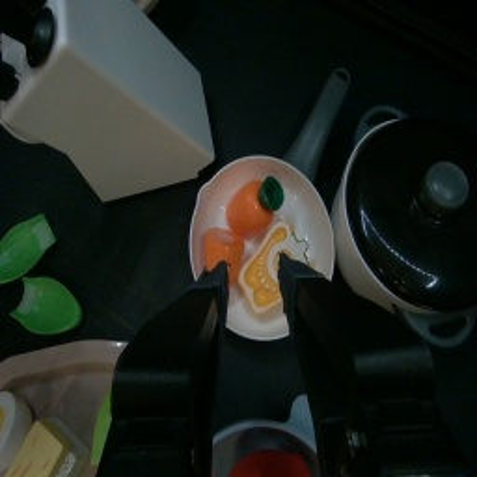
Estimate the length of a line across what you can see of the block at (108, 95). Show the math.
Real size ≈ 13.6 cm
Edges: (51, 53), (204, 166)
Size in pixels = √((204 − 51)² + (166 − 53)²) = 190 px
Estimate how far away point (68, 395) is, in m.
0.247
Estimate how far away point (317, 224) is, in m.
0.254
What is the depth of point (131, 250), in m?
0.276
